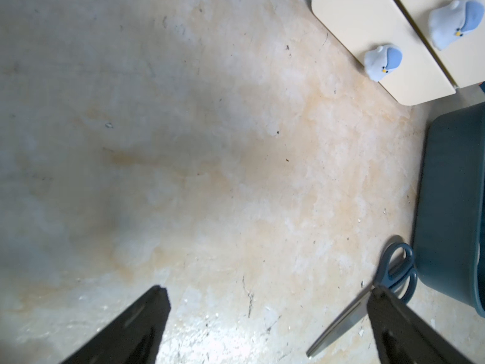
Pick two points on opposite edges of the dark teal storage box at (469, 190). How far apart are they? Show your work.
True size ≈ 20.7 cm
Edges: (463, 302), (474, 105)
Size in the image = sqrt((474 - 463)^2 + (302 - 105)^2) = 197 px
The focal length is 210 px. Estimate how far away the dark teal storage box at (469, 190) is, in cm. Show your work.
Depth = focal length * true size / size in the image = 210 * 20.7 / 197 = 22.1 cm
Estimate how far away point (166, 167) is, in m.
0.130
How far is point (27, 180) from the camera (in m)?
0.100
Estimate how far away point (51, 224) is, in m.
0.104
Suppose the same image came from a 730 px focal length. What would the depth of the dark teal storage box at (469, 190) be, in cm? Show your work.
Depth = focal length * true size / size in the image = 730 * 20.7 / 197 = 76.7 cm
